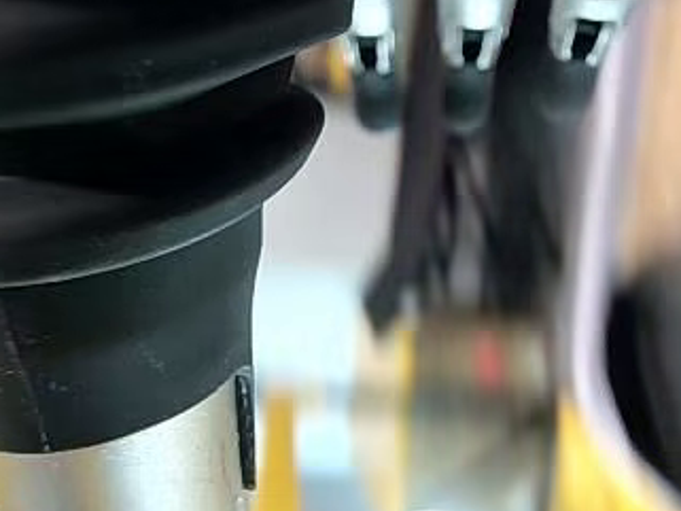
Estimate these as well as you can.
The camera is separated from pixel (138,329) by 2.7 inches.
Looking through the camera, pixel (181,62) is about 2.0 inches away.
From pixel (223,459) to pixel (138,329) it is 1.0 inches.
